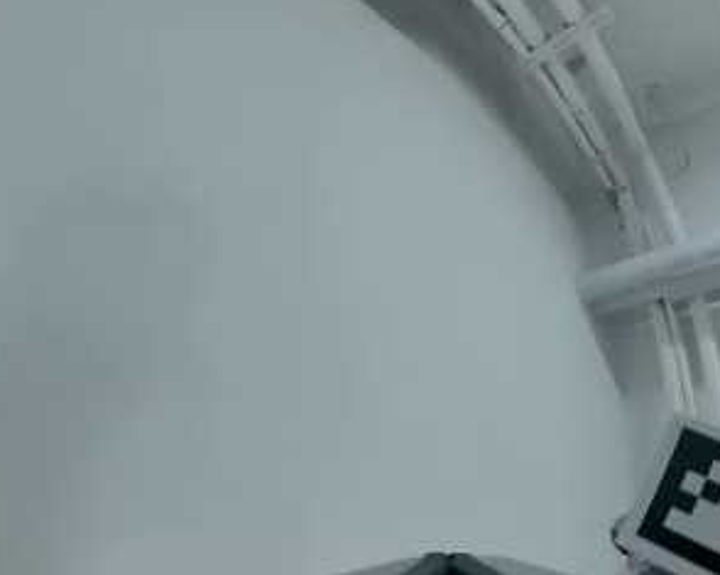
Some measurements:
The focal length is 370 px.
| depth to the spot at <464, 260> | 97.0 cm |
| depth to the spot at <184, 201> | 55.6 cm |
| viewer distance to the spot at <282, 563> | 40.5 cm |
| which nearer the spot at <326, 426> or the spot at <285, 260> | the spot at <326, 426> |
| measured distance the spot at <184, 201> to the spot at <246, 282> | 15.2 cm |
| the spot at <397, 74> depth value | 113.1 cm |
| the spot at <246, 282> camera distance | 56.5 cm |
